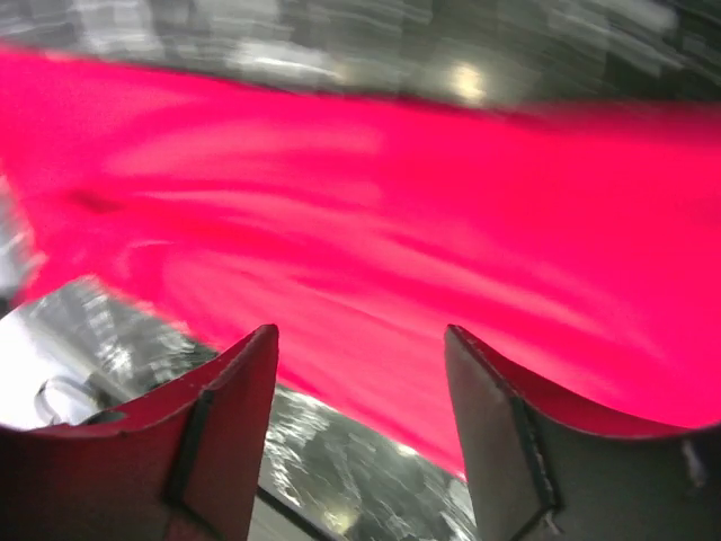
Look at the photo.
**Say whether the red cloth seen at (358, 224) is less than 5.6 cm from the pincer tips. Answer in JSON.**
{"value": false}

